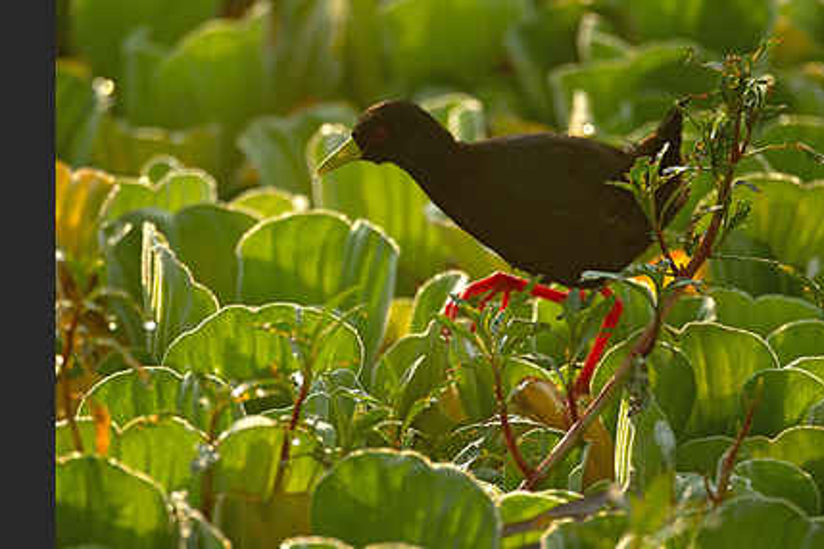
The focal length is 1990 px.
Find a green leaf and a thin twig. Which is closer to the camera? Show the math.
Green leaf: at (260, 344), depth ≈ 106.5 cm
Thin twig: at (657, 317), depth ≈ 93.0 cm
Comparison: 93.0 < 106.5
Closer to the camera: thin twig
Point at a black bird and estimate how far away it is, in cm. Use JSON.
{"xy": [525, 198], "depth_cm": 106.6}
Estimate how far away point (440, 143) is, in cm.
105.8
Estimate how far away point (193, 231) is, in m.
1.25
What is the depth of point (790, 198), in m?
1.28
